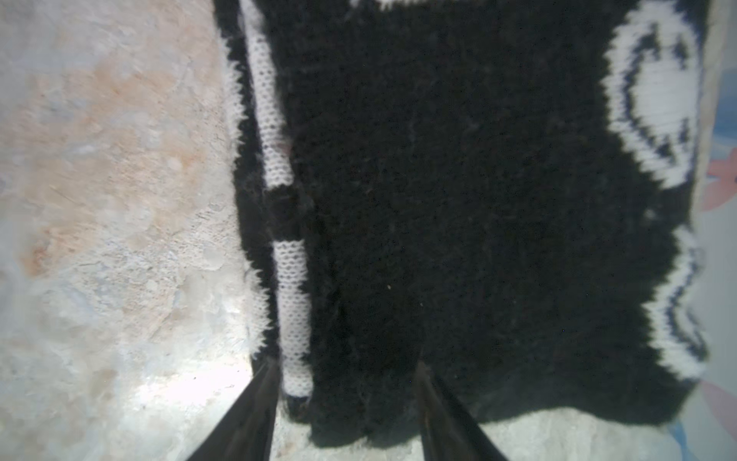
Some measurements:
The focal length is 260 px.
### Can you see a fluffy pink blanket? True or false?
false

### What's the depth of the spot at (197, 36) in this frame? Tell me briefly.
Roughly 113 mm.

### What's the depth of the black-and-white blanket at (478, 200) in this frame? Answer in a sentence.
It's about 106 mm away.

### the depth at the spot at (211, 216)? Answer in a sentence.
It's 125 mm away.

